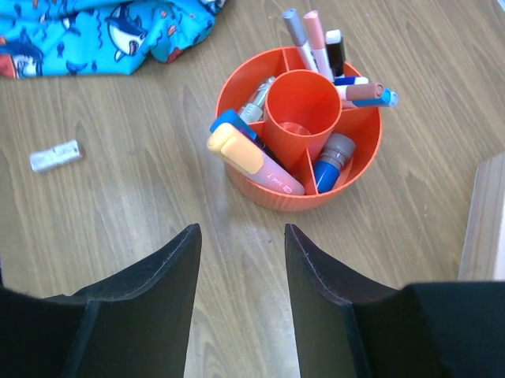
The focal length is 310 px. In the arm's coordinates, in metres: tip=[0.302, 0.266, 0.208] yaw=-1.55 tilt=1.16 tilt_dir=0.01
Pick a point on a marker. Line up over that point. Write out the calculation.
Marker: pixel (312, 24)
Going straight down, the gripper lands at: (245, 259)
Error right in the picture ~ 0.059 m
Error up in the picture ~ 0.187 m
Picture right, in the arm's axes = (cos(yaw), sin(yaw)) = (cos(-1.55), sin(-1.55)) = (0.021, -1.000)
Picture up, in the arm's axes = (-sin(yaw), cos(yaw)) = (1.000, 0.021)
Move = error right * picture right + error up * picture up = 0.059 * (0.021, -1.000) + 0.187 * (1.000, 0.021) = (0.188, -0.055) m
Target = tip + move = (0.302, 0.266) + (0.188, -0.055) = (0.490, 0.211) m
Distance to move = sqrt(0.188**2 + (-0.055)**2) = 0.196 m
Lined up before the move (within 0.02 m)? 0.196 >= 0.02, so no
